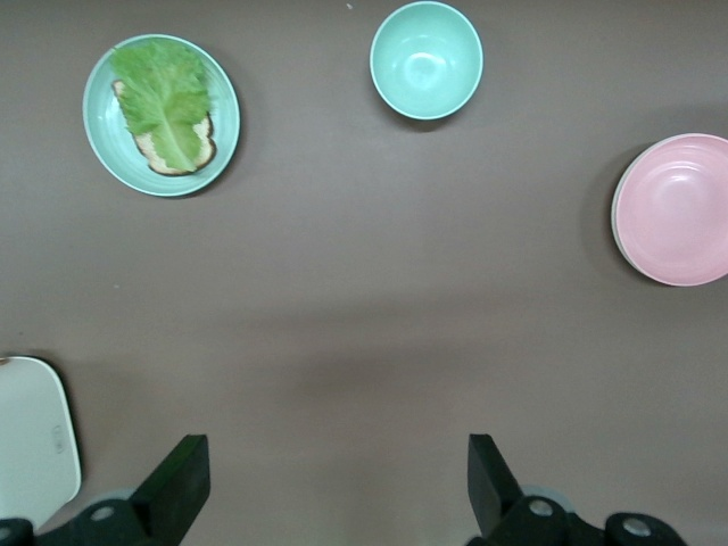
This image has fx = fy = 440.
| range to point <598, 306> (centimeters) | 62.2 |
| point <32, 407> depth value (centimeters) | 59.5 |
| range to point <352, 456> (centimeters) | 65.9 |
| depth to point <438, 435> (centimeters) | 65.3 |
| point <32, 407> ↔ point <438, 435> distance (centimeters) | 56.8 |
| 3D dist point <623, 18> to point <352, 456> (centimeters) | 70.5 |
